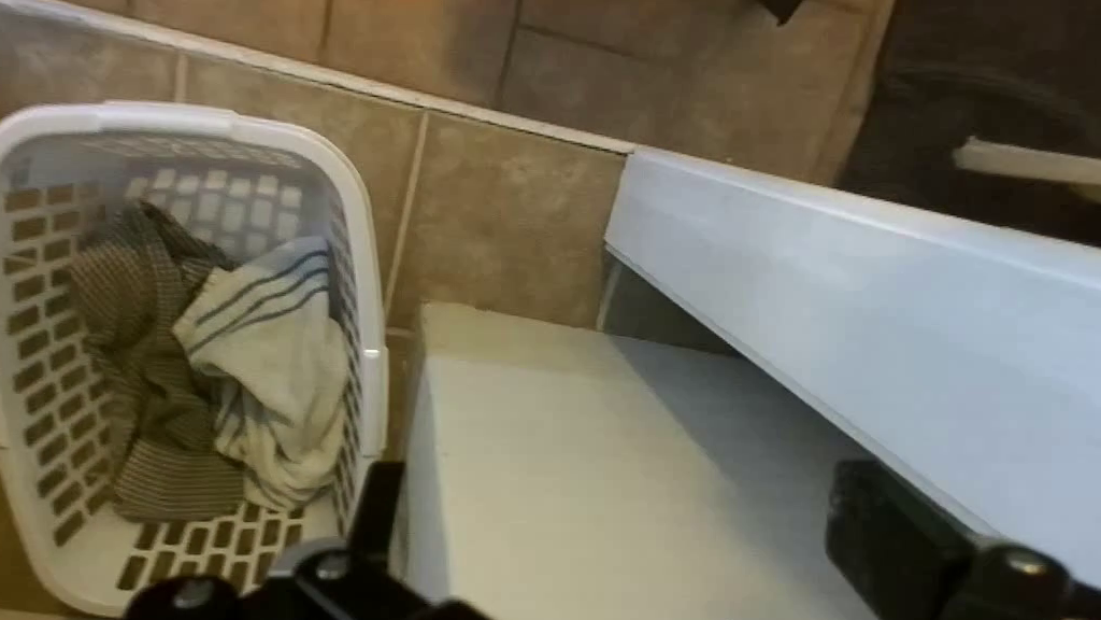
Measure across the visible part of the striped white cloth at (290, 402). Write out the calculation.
True size ~ 30.1 cm
Edge pixels: (242, 265), (321, 488)
Apparent size = sqrt((321 - 242)**2 + (488 - 265)**2) = 237 px
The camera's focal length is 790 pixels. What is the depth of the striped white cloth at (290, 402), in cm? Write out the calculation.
Distance from the camera = focal length * true size / apparent size = 790 * 30.1 / 237 = 100.3 cm
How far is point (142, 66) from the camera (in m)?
0.937
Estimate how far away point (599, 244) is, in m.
1.110
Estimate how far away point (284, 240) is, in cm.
101.5
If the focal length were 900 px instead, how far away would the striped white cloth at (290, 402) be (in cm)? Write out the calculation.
Distance from the camera = focal length * true size / apparent size = 900 * 30.1 / 237 = 114.3 cm
